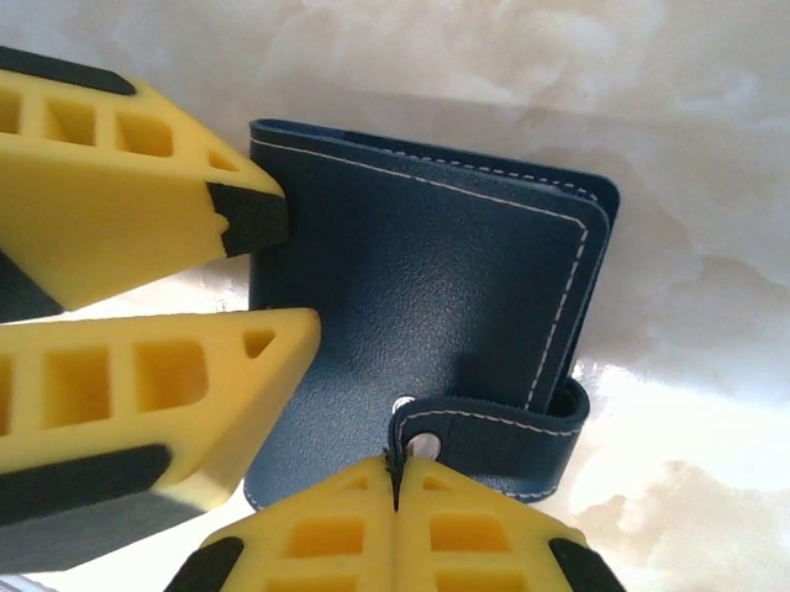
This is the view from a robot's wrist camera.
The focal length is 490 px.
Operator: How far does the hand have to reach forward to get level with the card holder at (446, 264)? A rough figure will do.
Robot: About 2cm along the axis.
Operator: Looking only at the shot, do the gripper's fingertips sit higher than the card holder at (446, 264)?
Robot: No.
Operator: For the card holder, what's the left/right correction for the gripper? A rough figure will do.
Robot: From here, 1cm right.
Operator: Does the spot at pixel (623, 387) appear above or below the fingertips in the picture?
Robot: The spot at pixel (623, 387) appears above the fingertips in the picture.
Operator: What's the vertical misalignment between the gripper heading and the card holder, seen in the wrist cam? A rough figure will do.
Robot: You need 4cm up.
